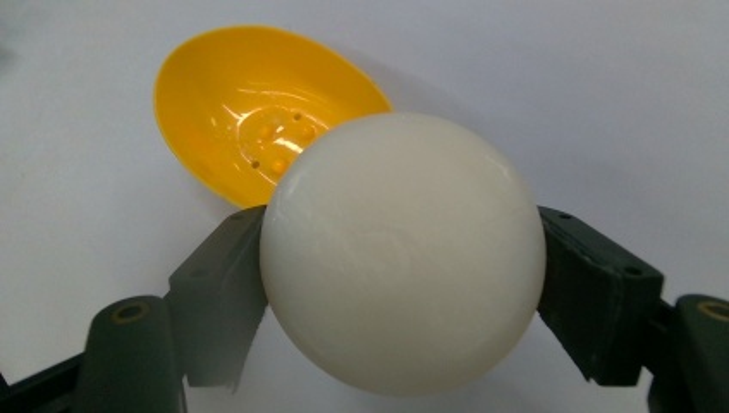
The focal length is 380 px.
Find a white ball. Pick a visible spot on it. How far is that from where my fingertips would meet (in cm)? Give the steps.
Where the fingertips would meet: at (393, 228), depth ~ 11.2 cm
White ball: at (403, 234), depth ~ 7.4 cm
Forward = object depth - fingertip depth = 7.4 - 11.2 = -3.8 cm
Right of the fingertips ~ -0.1 cm
Down from the fingertips ~ -0.1 cm
Distance = sqrt(forward**2 + right**2 + down**2) = sqrt((-3.8)**2 + (-0.1)**2 + (-0.1)**2) = 3.8 cm
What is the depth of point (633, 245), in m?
0.165
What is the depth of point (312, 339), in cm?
7.7
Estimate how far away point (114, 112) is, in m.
0.242
